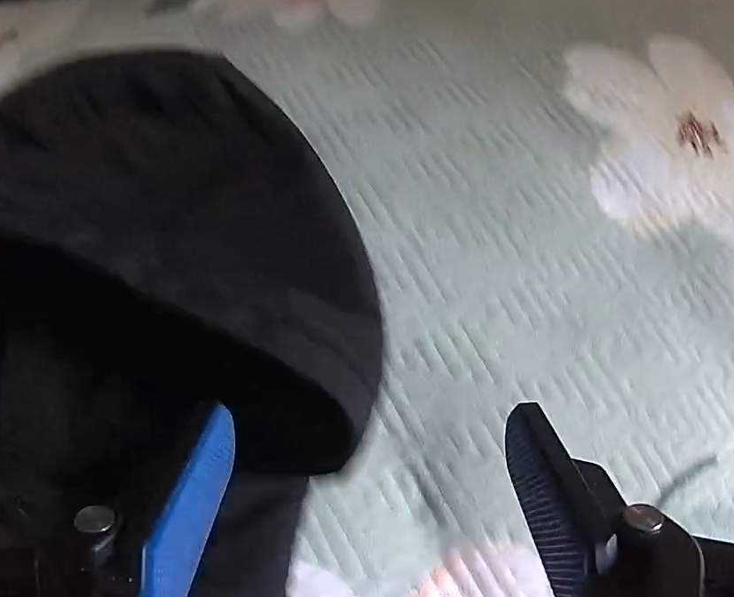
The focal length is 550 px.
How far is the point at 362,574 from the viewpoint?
16.9 cm

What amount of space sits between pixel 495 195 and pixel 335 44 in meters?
0.132

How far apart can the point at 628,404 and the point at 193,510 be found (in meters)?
0.164

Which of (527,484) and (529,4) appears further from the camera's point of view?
(529,4)

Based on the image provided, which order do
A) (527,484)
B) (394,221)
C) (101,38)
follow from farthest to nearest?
1. (101,38)
2. (394,221)
3. (527,484)

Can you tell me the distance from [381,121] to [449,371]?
0.418ft

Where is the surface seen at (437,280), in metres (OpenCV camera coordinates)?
(0.028, -0.007, 0.215)

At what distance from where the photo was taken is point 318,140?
0.251 m

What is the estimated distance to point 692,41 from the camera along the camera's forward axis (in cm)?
27.6

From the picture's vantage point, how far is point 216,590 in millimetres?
159

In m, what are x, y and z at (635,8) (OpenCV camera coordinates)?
(0.178, -0.189, 0.290)

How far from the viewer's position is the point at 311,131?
25.4cm

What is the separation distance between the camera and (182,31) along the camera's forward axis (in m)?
0.302

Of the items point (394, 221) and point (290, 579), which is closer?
point (290, 579)

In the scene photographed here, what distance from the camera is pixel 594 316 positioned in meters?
0.204

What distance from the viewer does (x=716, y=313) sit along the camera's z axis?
200 mm

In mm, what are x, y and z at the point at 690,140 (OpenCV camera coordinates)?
(169, -80, 240)

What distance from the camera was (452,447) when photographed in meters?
0.187

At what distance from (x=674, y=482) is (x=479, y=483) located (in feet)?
0.248

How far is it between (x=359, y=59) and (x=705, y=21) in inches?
9.64

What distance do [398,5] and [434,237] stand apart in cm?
16.8

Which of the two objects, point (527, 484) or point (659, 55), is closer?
point (527, 484)

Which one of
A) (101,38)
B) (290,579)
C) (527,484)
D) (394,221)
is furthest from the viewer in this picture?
(101,38)
